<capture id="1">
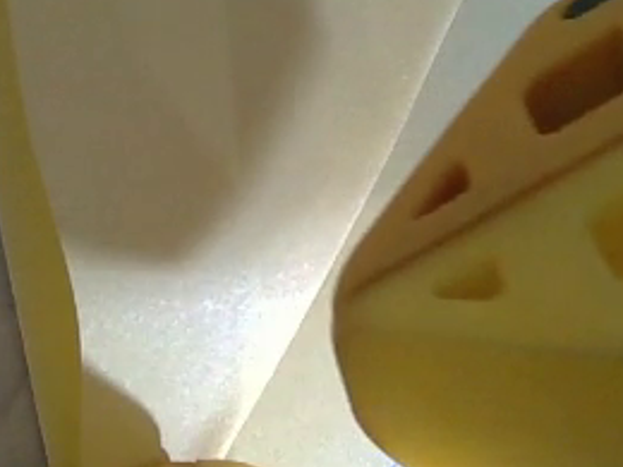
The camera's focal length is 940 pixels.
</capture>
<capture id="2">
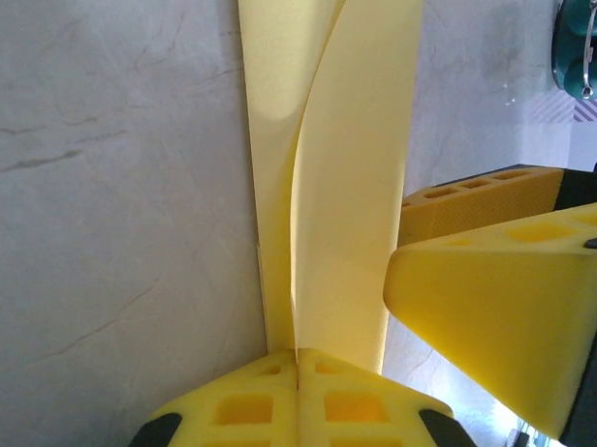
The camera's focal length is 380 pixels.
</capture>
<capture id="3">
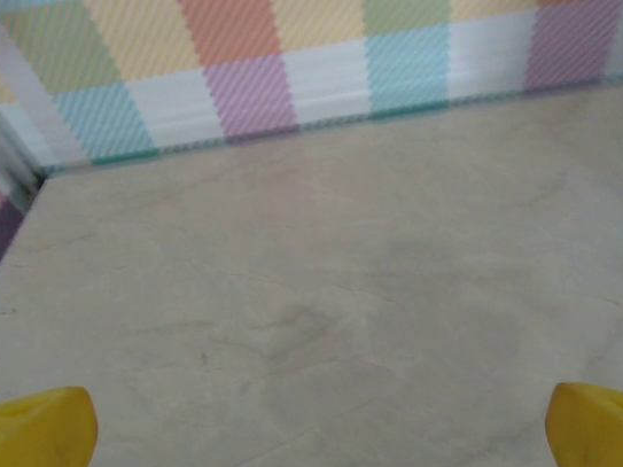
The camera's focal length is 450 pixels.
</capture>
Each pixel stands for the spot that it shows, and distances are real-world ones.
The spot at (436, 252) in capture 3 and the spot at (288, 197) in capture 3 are 151 mm apart.
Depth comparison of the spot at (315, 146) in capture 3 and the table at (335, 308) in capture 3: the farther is the spot at (315, 146) in capture 3.
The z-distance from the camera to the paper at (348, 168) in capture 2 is 97 mm.
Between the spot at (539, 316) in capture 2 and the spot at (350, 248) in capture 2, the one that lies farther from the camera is the spot at (350, 248) in capture 2.
